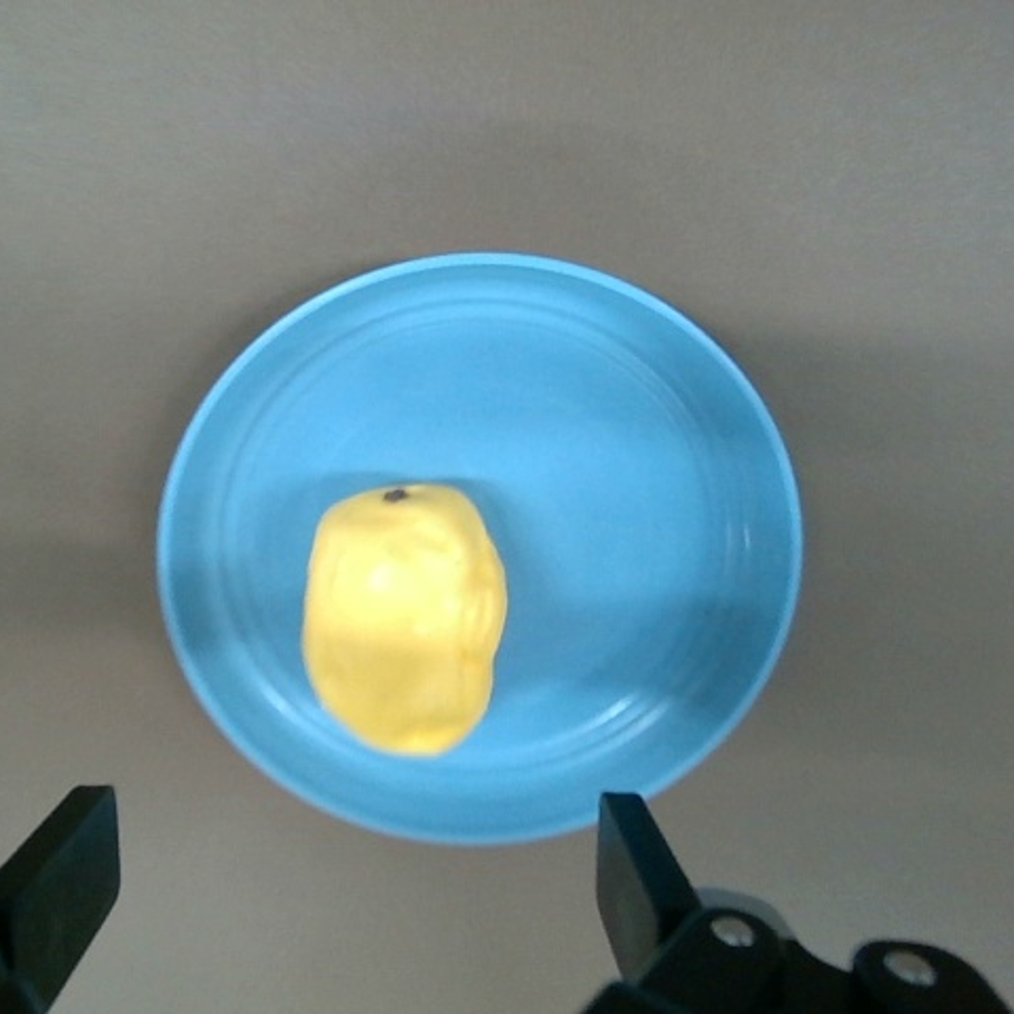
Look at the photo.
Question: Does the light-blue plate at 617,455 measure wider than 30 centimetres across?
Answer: no

